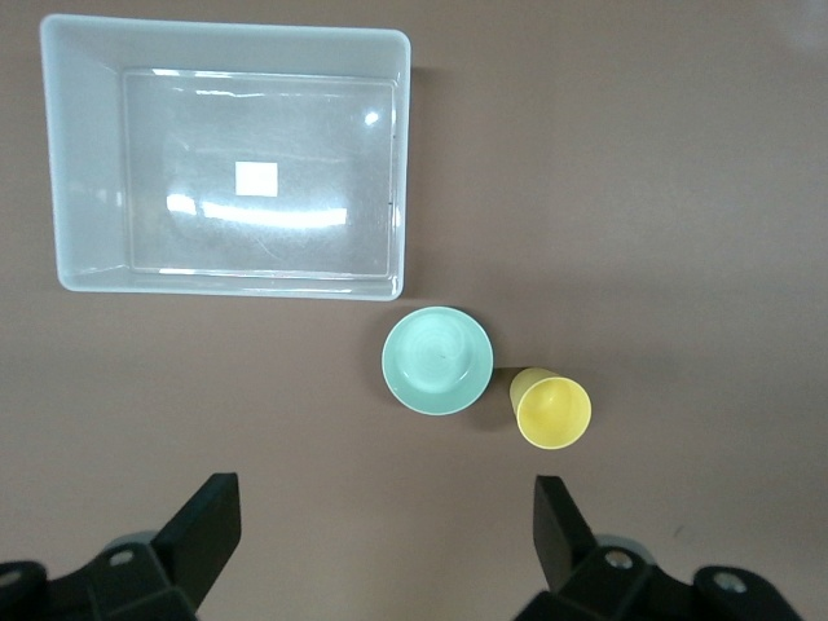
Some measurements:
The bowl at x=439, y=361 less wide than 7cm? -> nope
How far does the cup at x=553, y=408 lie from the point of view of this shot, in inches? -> 21.5in
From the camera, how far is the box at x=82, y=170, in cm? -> 47.7cm
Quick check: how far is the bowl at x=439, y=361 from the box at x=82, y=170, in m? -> 0.410m
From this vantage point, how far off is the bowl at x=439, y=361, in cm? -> 57.9cm
